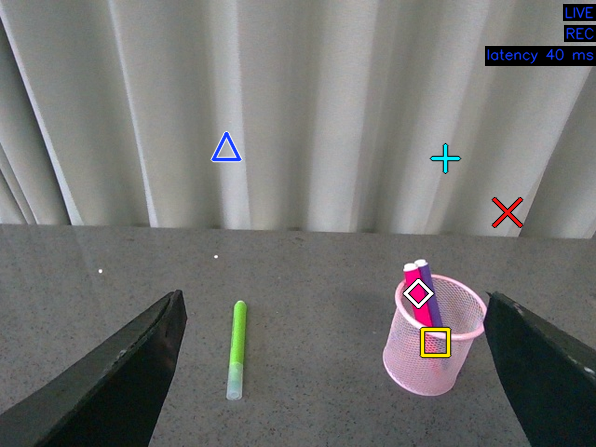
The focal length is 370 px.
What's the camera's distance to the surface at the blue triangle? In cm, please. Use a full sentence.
Measured from the camera, the surface at the blue triangle is 57.9 cm away.
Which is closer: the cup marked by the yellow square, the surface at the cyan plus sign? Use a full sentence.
Of the cup marked by the yellow square and the surface at the cyan plus sign, the shallower in depth is the cup marked by the yellow square.
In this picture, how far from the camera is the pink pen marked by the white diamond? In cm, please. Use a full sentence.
By my estimate, the pink pen marked by the white diamond is 36.8 cm from the camera.
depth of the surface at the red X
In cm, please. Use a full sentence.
Relative to the camera, the surface at the red X sits at a depth of 65.2 cm.
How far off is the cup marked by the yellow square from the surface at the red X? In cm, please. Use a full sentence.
The 3D distance between the surface at the red X and the cup marked by the yellow square comes to 41.4 cm.
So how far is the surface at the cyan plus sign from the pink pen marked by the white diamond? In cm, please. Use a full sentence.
A string stretched from the surface at the cyan plus sign to the pink pen marked by the white diamond would measure 29.5 cm.
